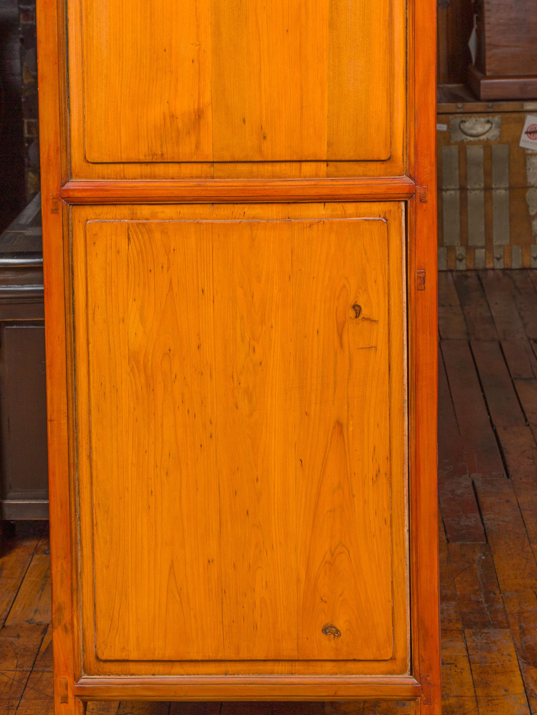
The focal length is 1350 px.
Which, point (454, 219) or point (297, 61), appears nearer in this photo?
point (297, 61)

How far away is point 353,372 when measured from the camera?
1998mm

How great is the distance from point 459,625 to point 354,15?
1456 millimetres

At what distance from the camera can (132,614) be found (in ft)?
6.82

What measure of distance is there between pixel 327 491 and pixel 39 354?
4.22 feet

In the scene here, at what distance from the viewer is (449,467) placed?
369 cm

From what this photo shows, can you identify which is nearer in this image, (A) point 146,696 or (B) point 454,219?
(A) point 146,696

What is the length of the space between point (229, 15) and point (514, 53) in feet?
13.1

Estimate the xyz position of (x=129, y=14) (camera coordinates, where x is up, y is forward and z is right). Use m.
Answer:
(0.48, 1.87, -0.20)

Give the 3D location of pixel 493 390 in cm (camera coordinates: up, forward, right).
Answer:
(-10, 427, 71)

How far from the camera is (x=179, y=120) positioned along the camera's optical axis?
1.91 m

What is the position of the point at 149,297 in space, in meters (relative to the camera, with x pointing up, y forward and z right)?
(0.09, 1.98, -0.17)

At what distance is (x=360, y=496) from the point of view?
2035 millimetres

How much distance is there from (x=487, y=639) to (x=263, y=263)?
117 cm

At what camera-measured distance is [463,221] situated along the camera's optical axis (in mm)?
5627

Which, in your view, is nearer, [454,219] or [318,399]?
[318,399]

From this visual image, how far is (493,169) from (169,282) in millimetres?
3814

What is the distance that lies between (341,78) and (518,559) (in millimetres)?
1600

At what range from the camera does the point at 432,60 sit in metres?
1.89

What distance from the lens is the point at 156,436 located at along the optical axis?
6.65ft

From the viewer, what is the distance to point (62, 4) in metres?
1.87

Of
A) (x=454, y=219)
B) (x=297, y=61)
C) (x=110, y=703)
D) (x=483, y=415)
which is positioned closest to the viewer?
(x=297, y=61)

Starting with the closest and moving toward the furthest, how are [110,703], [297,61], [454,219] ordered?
1. [297,61]
2. [110,703]
3. [454,219]
